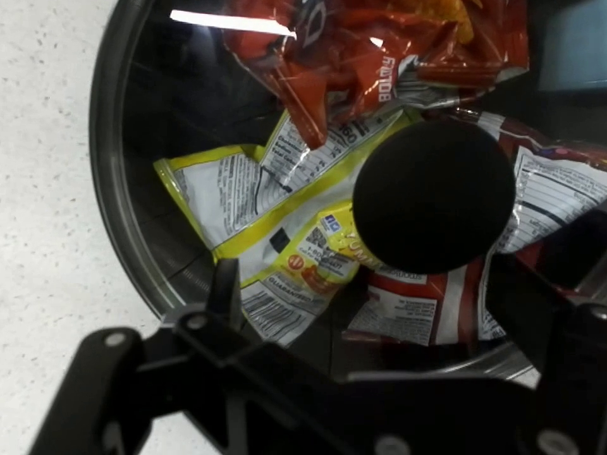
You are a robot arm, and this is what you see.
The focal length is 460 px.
Looking at the spot at pixel <42, 269> and the spot at pixel <322, 428>, the one further back is the spot at pixel <42, 269>.
The depth of the darker red bag at pixel <413, 309> is 10.4 inches.
In this image, the depth of the spot at pixel <200, 261> is roughly 10.7 inches.
